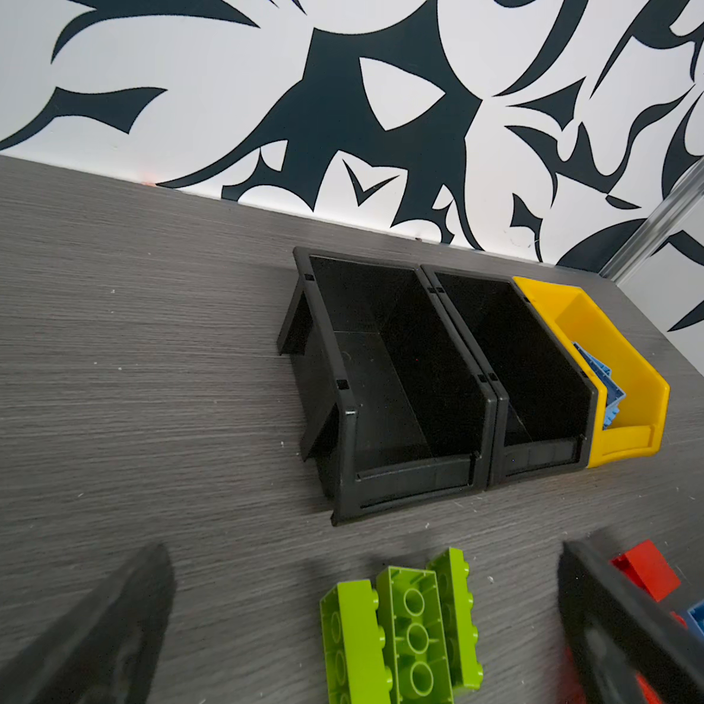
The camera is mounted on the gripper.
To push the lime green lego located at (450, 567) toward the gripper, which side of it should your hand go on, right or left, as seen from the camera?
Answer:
Right
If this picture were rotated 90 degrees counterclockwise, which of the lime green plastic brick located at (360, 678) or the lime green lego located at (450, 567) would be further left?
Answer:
The lime green lego
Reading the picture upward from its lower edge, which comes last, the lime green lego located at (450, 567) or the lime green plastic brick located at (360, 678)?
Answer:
The lime green lego
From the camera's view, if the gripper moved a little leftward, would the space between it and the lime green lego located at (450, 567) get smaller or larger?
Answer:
Larger
